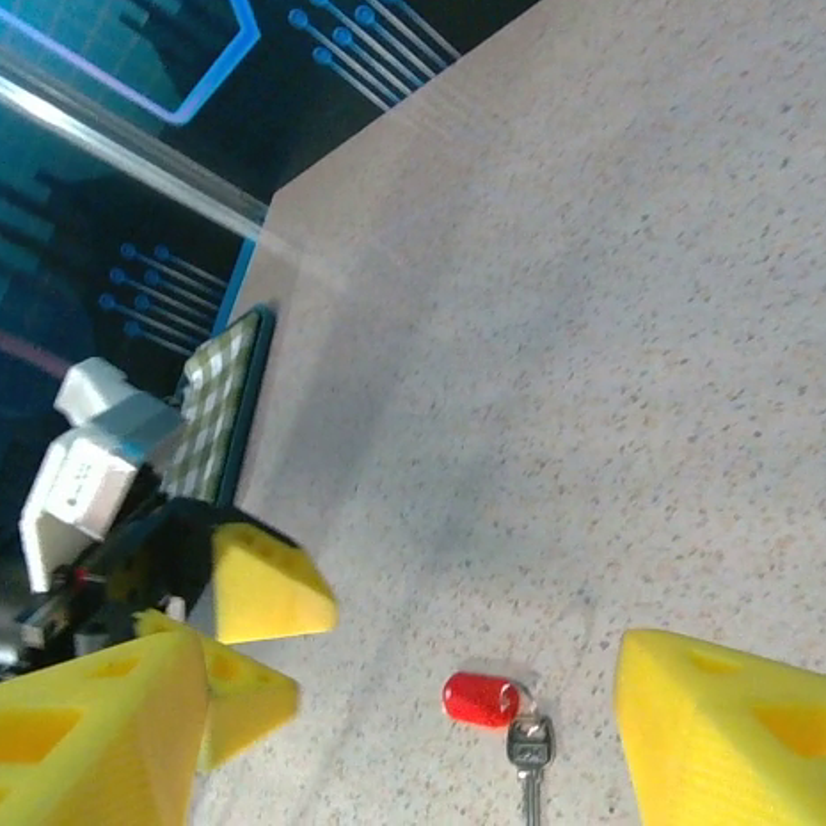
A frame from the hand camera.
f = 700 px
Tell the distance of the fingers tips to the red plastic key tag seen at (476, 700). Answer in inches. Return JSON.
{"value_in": 10.1}
